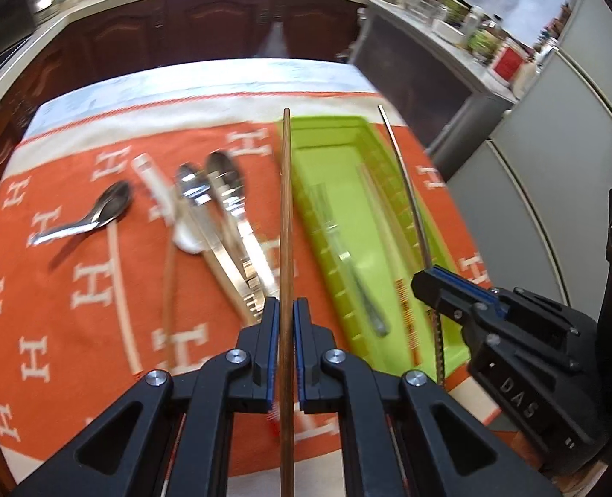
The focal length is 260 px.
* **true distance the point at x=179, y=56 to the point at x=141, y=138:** 71.3 cm.
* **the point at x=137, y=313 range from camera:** 19.0 cm.
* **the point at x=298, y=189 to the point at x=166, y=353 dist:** 19.7 cm.
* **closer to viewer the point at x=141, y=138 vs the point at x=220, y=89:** The point at x=141, y=138.
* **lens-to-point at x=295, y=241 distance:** 25.4 cm.
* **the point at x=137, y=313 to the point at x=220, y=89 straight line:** 33.3 cm.
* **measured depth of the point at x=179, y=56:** 66.1 cm.
